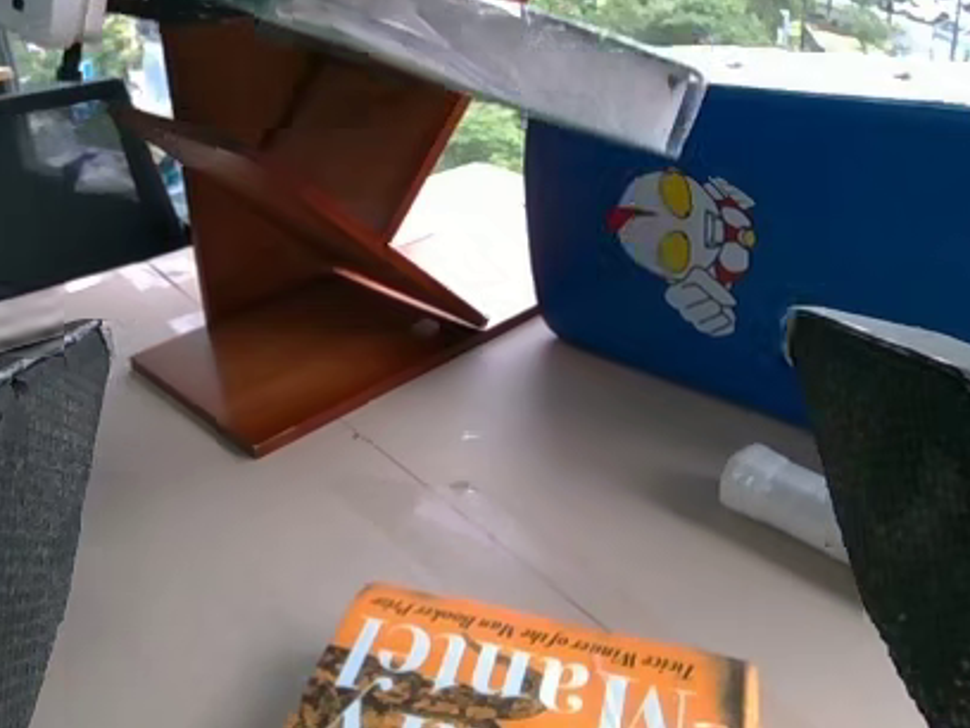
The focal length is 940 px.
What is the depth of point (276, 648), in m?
0.365
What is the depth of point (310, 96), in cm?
62.5
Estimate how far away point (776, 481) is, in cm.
37.7
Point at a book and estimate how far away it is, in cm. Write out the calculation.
Pixel: (445, 705)
Edge pixels: (303, 699), (757, 699)
Span in the image = 757 - 303 = 454 px
True span ≈ 14.4 cm
Depth = focal length · true span / span in the image = 940 · 14.4 / 454 = 29.8 cm
